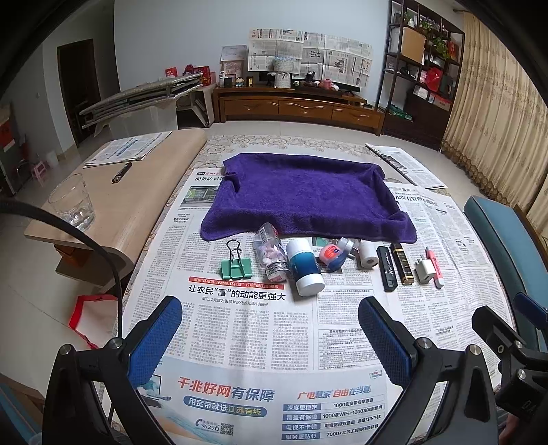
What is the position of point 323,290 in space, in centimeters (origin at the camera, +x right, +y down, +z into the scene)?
(7.2, 7.1, 27.4)

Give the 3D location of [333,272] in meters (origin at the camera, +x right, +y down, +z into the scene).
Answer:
(0.090, 0.049, 0.293)

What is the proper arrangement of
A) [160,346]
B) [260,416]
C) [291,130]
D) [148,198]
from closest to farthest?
[160,346] < [260,416] < [148,198] < [291,130]

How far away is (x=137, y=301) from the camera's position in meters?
0.247

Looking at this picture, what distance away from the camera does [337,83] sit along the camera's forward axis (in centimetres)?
168.0

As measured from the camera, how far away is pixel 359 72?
1540mm

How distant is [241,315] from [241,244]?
0.377 feet

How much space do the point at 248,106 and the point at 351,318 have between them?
2154 mm

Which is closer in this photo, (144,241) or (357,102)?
(144,241)

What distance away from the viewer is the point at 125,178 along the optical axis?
379mm

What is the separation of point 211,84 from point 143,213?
2.192m

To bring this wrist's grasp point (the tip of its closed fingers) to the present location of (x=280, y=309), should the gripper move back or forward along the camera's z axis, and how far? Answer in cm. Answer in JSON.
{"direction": "forward", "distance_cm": 12.5}

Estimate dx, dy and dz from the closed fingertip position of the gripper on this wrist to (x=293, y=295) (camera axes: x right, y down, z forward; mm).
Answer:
(30, 40, 138)

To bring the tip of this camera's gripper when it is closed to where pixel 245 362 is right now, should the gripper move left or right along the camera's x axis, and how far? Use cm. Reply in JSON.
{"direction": "left", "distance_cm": 2.8}

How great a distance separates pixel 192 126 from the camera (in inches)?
73.88

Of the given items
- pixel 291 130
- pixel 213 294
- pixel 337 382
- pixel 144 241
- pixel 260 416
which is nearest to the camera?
pixel 260 416

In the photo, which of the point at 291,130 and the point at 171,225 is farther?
the point at 291,130

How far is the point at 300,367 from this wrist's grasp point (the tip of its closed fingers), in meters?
0.139

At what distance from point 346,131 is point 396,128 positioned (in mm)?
722

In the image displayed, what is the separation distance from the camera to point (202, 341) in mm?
222

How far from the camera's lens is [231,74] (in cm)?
177.6

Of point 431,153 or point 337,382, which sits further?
point 431,153

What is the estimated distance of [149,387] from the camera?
17.2 cm

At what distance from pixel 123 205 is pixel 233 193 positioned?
213mm

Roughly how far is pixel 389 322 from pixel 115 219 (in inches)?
15.53

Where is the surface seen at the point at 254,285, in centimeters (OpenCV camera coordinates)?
(-2.1, 6.3, 27.7)

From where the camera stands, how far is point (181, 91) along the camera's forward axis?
3.610 ft
